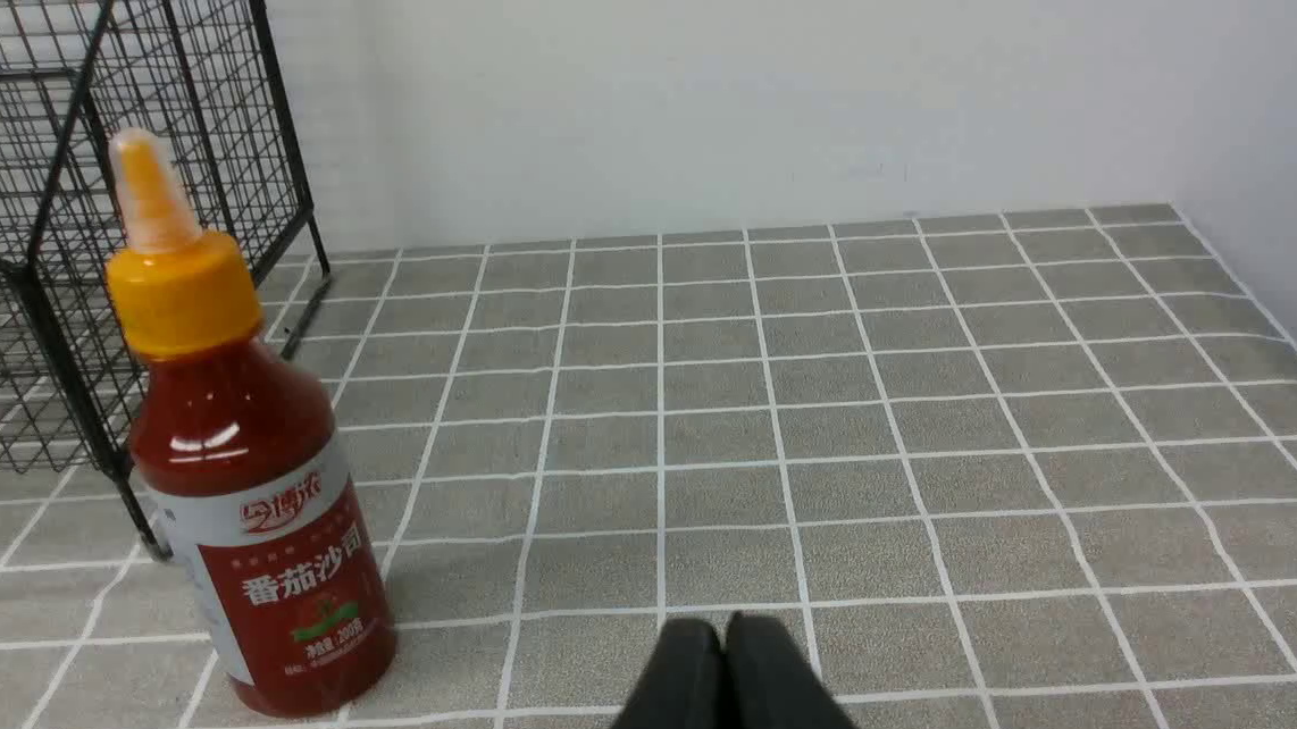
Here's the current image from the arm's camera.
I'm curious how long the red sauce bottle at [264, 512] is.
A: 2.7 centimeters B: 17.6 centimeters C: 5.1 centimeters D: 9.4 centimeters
B
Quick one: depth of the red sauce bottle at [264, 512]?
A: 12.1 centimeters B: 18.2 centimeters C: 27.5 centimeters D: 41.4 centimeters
C
